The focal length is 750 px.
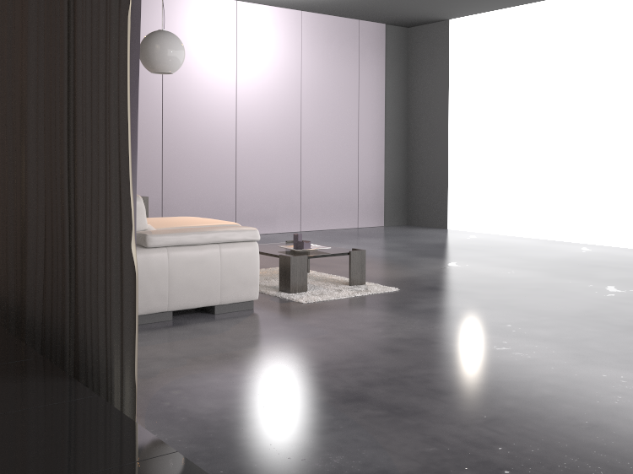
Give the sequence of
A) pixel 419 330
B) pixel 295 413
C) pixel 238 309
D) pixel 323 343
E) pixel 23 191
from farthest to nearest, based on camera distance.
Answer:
pixel 238 309 → pixel 419 330 → pixel 323 343 → pixel 23 191 → pixel 295 413

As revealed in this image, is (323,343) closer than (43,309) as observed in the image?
No

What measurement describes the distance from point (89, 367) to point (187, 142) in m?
6.69

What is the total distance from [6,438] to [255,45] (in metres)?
8.23

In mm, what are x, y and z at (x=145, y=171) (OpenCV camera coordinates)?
(-2007, -775, 8868)

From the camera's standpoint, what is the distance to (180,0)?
29.2 ft

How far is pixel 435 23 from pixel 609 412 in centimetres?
859

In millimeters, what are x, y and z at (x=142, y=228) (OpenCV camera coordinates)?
(-1077, -59, 4702)

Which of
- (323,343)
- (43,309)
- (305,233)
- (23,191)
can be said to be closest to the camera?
(43,309)

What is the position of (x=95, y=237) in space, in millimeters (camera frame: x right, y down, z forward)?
(-754, -1, 2610)

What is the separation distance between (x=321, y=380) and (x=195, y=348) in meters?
0.87

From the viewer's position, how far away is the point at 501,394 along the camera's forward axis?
316 centimetres

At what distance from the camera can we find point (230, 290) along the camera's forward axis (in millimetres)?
4806

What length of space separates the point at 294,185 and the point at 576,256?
13.1ft

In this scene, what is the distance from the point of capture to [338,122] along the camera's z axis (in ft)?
34.3

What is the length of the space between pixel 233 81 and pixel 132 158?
6876 millimetres

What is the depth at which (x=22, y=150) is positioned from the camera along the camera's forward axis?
3.36 meters

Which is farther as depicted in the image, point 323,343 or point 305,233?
point 305,233

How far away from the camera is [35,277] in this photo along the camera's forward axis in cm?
318

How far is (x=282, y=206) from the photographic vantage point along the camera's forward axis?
10.0m

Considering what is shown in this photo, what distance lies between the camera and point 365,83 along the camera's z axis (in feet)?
35.0

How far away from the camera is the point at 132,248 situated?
2.31 meters

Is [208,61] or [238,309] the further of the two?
[208,61]
